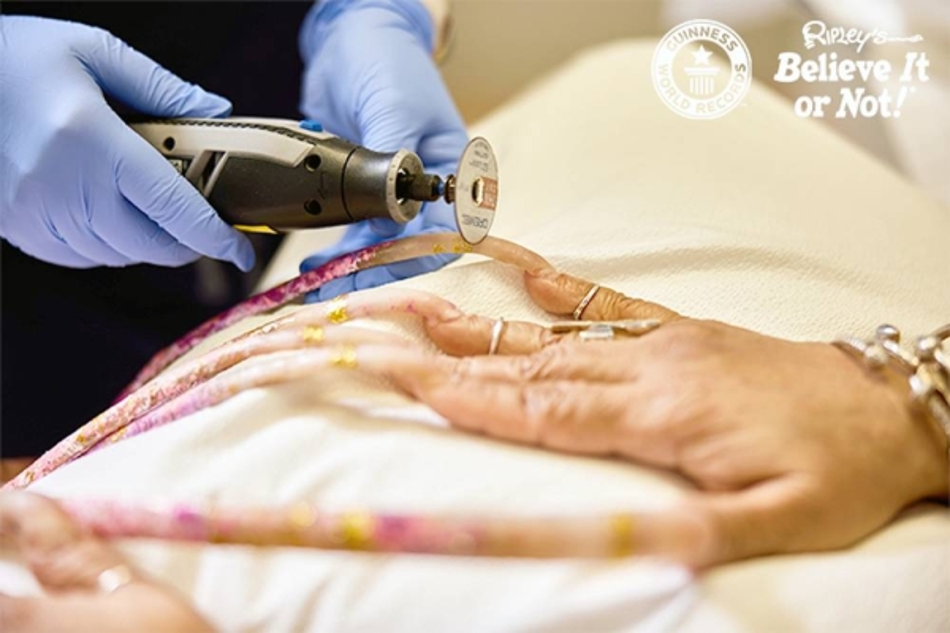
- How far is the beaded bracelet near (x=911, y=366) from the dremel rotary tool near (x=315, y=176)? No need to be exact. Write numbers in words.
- twenty-two centimetres
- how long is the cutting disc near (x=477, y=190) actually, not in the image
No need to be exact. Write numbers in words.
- four centimetres
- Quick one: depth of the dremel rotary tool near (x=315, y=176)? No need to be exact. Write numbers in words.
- forty-seven centimetres
